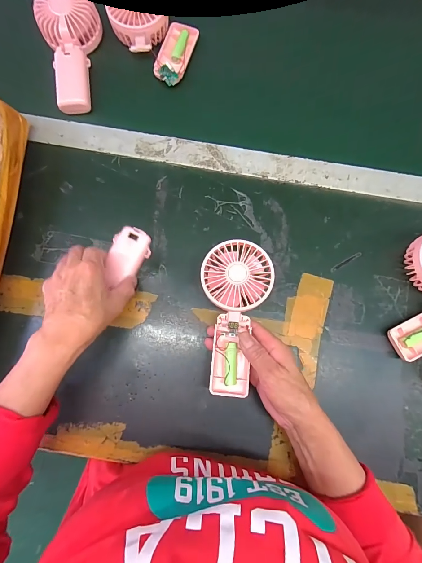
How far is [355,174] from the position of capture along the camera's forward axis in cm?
39.9

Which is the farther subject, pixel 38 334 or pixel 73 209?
pixel 73 209

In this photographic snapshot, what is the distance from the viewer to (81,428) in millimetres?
344

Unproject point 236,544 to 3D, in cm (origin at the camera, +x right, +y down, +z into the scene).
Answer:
(1.7, 17.3, 18.4)

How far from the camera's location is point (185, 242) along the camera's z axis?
1.279ft

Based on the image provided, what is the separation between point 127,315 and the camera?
37.0cm

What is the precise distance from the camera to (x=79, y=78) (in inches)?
15.82

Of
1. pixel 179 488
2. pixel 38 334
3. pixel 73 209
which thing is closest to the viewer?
pixel 179 488

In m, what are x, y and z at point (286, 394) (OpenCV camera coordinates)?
(0.078, 0.117, 0.289)

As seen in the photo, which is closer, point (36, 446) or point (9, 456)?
point (9, 456)

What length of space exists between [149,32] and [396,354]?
0.56 metres

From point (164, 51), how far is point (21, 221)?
327 mm

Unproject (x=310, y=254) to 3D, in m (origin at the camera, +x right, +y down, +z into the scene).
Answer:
(0.139, -0.037, 0.393)

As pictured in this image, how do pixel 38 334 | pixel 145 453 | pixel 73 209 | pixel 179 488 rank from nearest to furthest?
pixel 179 488, pixel 38 334, pixel 145 453, pixel 73 209

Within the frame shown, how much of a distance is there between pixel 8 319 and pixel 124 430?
206mm

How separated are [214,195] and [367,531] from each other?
0.41 m

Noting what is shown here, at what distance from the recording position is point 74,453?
1.113 feet

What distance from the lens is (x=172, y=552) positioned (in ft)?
0.57

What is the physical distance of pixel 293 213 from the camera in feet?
1.31

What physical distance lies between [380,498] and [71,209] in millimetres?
500

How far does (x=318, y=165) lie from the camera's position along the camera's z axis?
1.320 feet

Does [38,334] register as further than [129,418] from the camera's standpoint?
No

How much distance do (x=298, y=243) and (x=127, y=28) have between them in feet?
1.28
